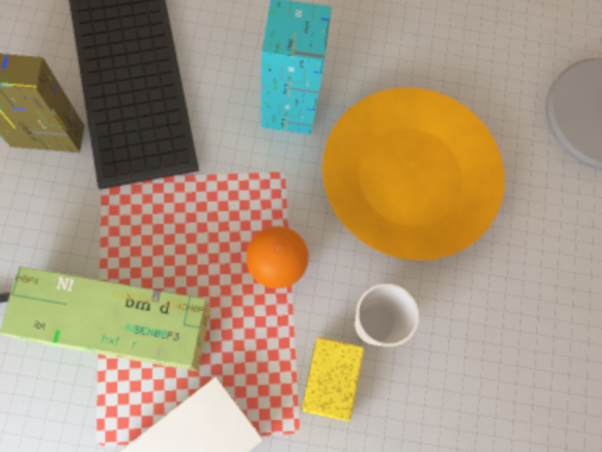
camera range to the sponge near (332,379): 751 mm
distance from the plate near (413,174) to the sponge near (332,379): 296 mm
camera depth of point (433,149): 876 mm
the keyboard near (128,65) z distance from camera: 872 mm
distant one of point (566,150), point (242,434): Point (566,150)
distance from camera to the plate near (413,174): 864 mm
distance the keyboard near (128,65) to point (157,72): 42 mm
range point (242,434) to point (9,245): 377 mm
